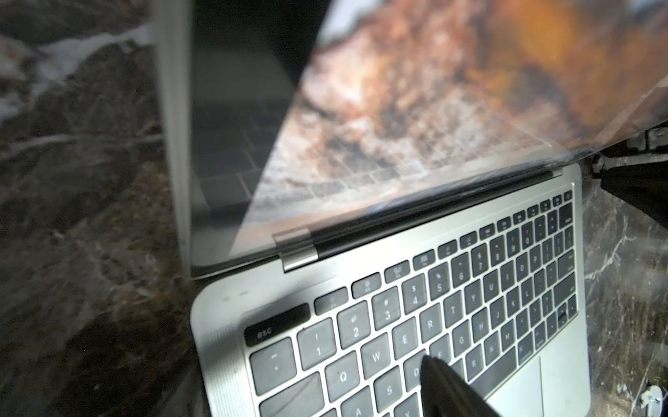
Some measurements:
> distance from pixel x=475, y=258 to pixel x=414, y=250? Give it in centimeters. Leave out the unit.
5.3
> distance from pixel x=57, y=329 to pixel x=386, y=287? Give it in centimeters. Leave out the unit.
11.9
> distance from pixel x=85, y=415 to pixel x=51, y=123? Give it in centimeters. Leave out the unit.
8.0
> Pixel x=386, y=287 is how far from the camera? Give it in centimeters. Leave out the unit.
13.2
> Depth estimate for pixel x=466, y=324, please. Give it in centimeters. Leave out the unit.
16.7
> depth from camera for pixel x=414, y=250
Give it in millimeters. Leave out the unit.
141
